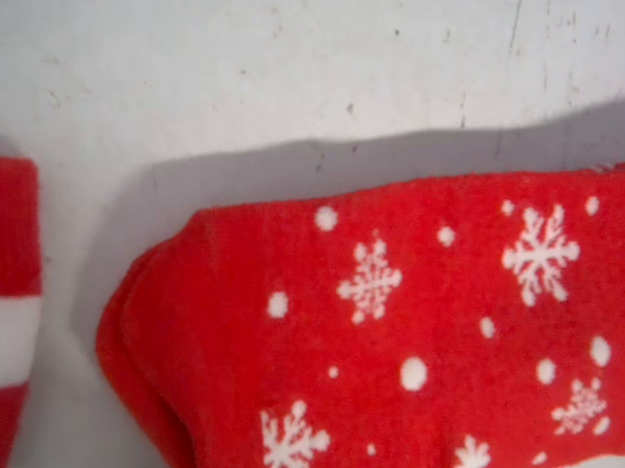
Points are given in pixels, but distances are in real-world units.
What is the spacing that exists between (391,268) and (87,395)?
74 mm

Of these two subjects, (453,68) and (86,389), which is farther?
(453,68)

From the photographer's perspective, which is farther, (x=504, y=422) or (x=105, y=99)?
(x=504, y=422)

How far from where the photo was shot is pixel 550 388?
0.445ft

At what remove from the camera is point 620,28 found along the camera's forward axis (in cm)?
17.4

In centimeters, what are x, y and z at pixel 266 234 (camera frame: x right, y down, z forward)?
(-1.1, 0.0, 9.6)

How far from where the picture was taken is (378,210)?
0.11m

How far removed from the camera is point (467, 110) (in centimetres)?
13.6

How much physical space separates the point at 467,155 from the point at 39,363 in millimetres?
120

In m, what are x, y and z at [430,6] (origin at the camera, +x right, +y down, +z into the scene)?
(0.028, -0.054, 0.127)

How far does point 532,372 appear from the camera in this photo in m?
0.13

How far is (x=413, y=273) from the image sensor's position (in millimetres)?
116

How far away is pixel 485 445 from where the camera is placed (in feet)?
0.41

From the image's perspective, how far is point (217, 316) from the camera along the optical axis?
90 millimetres

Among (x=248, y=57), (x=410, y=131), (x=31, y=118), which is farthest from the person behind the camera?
(x=410, y=131)

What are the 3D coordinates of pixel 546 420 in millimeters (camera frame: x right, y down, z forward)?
(60, 47, 135)

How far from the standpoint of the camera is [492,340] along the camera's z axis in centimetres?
12.9

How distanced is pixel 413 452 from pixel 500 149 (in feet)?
0.27

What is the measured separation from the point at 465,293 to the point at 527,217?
0.091 feet

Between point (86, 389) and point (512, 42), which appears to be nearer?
point (86, 389)

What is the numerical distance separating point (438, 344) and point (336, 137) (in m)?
0.06

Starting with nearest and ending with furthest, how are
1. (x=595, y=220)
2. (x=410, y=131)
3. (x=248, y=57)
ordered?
(x=248, y=57)
(x=410, y=131)
(x=595, y=220)
